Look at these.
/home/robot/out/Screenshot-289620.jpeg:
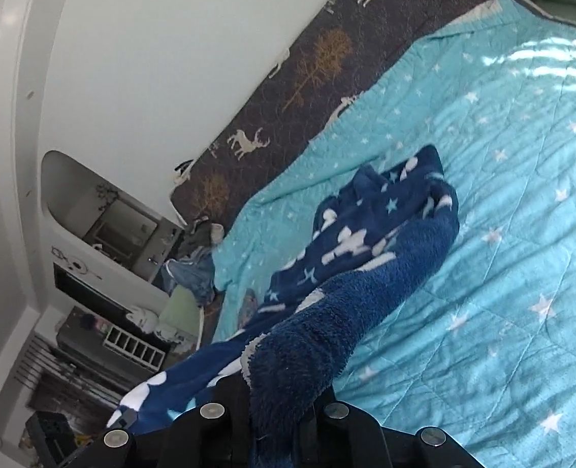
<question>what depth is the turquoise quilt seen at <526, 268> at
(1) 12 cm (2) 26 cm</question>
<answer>2</answer>
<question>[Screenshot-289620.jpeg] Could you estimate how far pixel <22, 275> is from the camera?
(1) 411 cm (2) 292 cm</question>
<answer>2</answer>
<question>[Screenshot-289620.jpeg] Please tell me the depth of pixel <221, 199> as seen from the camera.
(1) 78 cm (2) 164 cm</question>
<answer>2</answer>
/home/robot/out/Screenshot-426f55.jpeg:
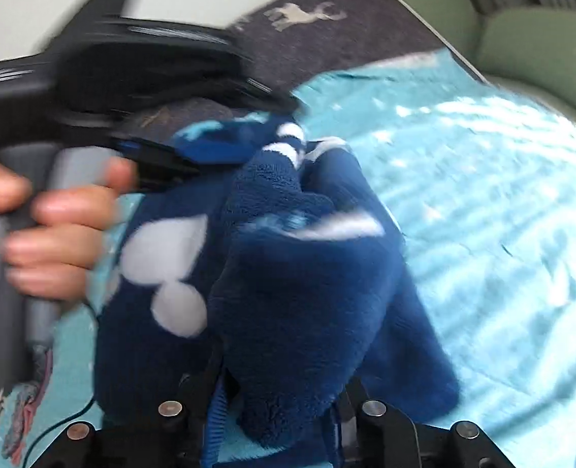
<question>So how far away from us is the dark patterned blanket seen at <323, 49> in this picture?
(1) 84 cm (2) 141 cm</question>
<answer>1</answer>
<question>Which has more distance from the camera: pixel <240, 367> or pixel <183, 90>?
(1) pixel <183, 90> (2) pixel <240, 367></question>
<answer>1</answer>
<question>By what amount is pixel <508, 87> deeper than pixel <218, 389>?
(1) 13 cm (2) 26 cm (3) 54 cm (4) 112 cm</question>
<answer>3</answer>
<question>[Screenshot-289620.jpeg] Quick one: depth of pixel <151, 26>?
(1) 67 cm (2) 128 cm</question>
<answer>2</answer>
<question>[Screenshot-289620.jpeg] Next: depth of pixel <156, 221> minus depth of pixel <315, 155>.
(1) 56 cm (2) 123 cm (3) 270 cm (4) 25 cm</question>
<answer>3</answer>
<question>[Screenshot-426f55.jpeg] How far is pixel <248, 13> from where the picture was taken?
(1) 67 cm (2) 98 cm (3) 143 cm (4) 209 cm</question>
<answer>2</answer>
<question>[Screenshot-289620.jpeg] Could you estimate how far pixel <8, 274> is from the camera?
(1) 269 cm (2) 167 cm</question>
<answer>1</answer>
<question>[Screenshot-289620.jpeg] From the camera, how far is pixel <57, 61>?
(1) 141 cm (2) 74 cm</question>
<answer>1</answer>
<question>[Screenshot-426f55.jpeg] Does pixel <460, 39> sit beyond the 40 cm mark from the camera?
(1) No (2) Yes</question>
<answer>2</answer>
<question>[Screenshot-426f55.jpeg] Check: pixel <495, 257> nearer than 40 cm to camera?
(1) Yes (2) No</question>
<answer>1</answer>
